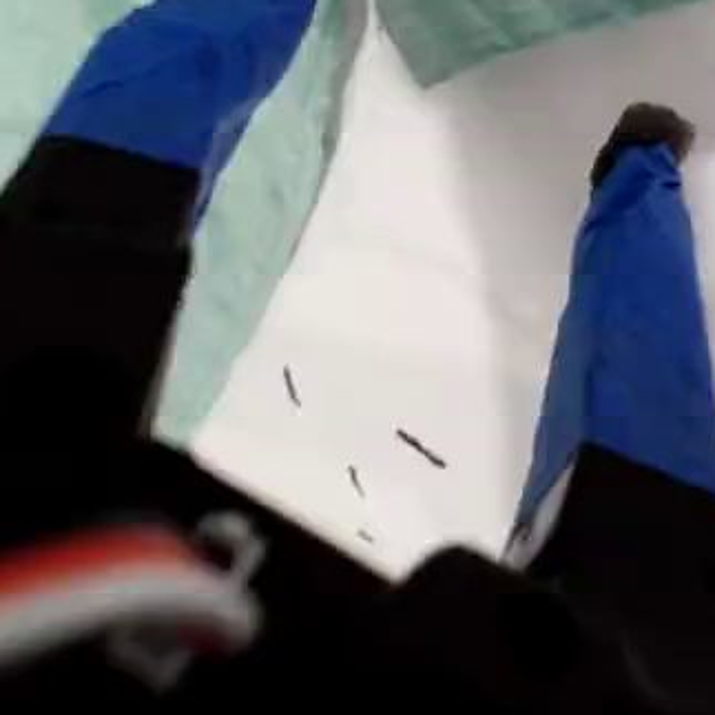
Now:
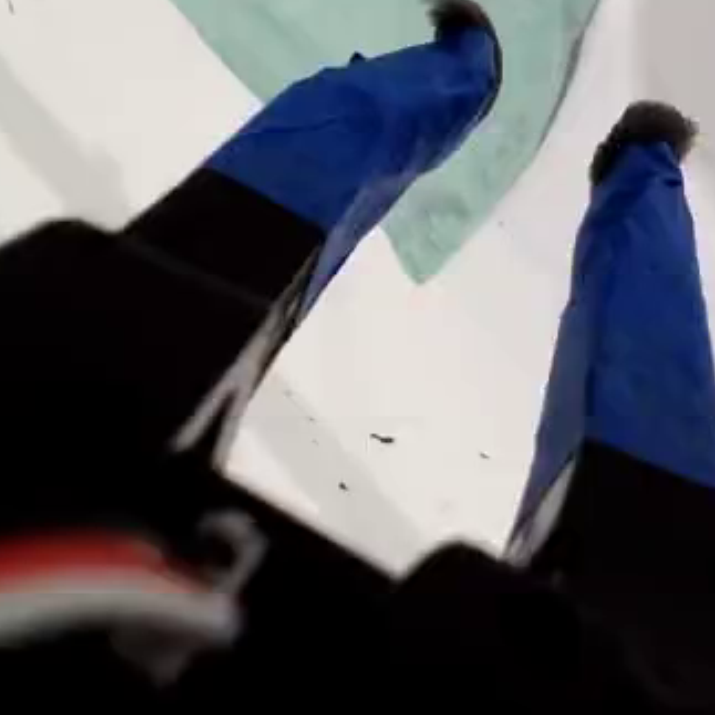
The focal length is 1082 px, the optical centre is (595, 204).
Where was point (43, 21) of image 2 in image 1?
out of view
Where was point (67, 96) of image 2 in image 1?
out of view
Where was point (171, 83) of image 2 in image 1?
out of view
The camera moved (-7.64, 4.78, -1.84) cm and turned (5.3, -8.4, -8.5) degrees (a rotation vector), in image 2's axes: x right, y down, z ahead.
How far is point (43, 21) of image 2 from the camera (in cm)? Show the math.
Match in image 1: out of view, so can't triangulate
Estimated depth ≈ 44.7 cm
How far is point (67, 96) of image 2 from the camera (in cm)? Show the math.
Match in image 1: out of view, so can't triangulate
Estimated depth ≈ 44.9 cm
